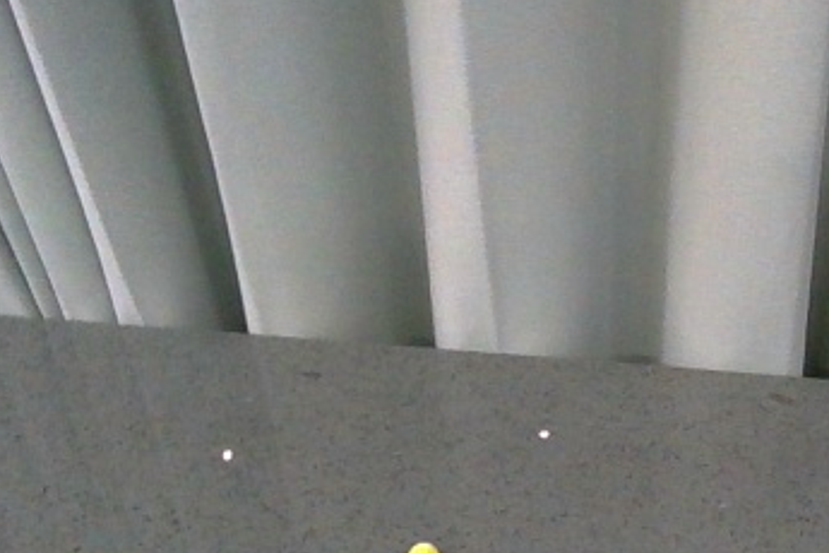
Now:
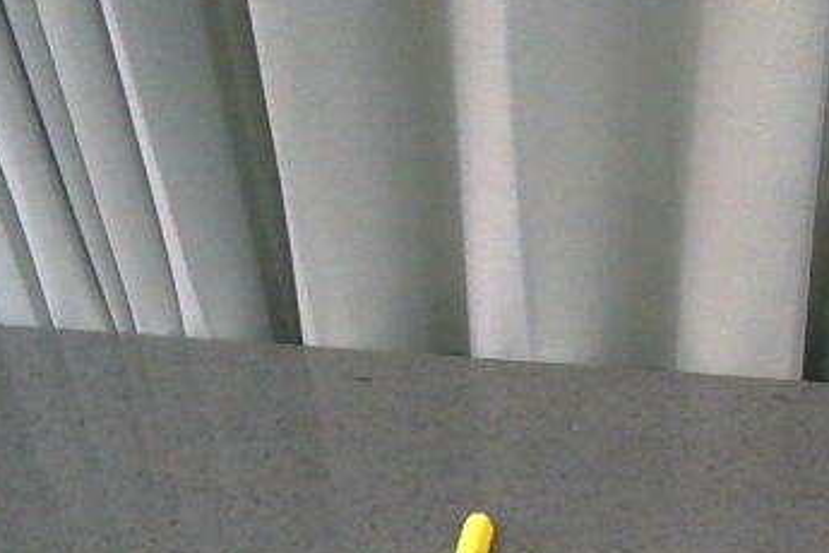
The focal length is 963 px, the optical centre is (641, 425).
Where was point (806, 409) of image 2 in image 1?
[806, 412]
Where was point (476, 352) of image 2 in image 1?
[440, 341]
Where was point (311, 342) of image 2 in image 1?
[255, 330]
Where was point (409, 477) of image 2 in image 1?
[352, 494]
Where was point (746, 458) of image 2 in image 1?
[736, 471]
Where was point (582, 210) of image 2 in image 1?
[554, 185]
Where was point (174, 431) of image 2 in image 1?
[92, 437]
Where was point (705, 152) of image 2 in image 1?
[693, 120]
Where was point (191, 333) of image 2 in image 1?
[122, 319]
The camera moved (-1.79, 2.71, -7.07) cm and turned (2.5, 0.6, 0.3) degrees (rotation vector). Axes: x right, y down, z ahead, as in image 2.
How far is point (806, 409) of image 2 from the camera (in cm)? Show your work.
Match in image 1: (806, 412)
Lens distortion: small
With the camera's turn undone = (806, 412) rotated by (-2.5, -0.6, -0.3) degrees = (796, 453)
Parallax in y = 453 − 409 = 44 px
Pixels from centre = 453 − 425 = 28 px
Depth = (focal length × move down − pixels from centre × move ahead) ÷ parallax = (963 × 2.71 − 28 × (-7.07)) ÷ 44 = (2609.73 − (-197.96)) ÷ 44 = 2807.69 ÷ 44 = 63.8 cm
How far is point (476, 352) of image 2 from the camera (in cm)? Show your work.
Match in image 1: (440, 341)
Lens distortion: small
With the camera's turn undone = (440, 341) rotated by (-2.5, -0.6, -0.3) degrees = (430, 384)
Parallax in x = 430 − 476 = -46 px
Pixels from centre = 430 − 641 = -211 px
Depth = (focal length × move right − pixels from centre × move ahead) ÷ parallax = (963 × (-1.79) − (-211) × (-7.07)) ÷ (-46) = (-1723.77 − 1491.77) ÷ (-46) = -3215.54 ÷ (-46) = 69.9 cm
